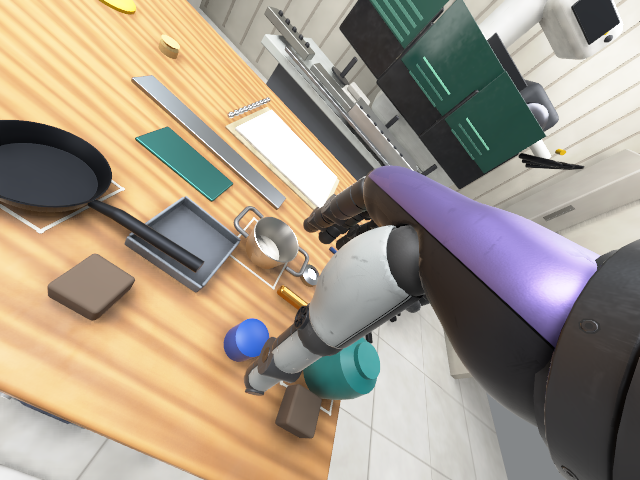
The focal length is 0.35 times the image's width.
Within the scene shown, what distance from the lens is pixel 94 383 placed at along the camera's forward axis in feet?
0.94

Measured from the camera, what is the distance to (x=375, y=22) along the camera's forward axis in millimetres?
1547

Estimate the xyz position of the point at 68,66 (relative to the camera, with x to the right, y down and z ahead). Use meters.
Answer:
(-0.470, -0.324, 0.453)

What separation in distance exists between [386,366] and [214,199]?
177.3 cm

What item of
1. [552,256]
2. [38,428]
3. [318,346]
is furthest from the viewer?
[38,428]

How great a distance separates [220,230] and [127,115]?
0.30 m

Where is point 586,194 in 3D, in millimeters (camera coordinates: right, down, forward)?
(2444, -417, 2221)

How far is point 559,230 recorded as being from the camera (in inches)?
97.37

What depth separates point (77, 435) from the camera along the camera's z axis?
2.367ft

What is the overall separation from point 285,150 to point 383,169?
26.31 inches

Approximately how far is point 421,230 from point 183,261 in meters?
0.36

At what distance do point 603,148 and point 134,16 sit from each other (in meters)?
3.72

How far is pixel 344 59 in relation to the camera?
8.087 feet

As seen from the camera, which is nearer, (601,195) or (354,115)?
(354,115)

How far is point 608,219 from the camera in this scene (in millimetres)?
2222

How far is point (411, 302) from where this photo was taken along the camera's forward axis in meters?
0.13

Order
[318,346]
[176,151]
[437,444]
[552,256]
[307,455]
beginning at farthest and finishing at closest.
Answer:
1. [437,444]
2. [176,151]
3. [307,455]
4. [318,346]
5. [552,256]

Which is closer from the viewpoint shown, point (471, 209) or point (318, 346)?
point (471, 209)

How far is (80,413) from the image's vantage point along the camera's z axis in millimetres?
269

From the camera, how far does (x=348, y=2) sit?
2.20 meters

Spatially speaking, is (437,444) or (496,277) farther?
(437,444)

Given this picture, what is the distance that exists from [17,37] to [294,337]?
69.7 centimetres

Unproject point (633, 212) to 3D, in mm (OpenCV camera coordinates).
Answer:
(2736, -240, 2113)
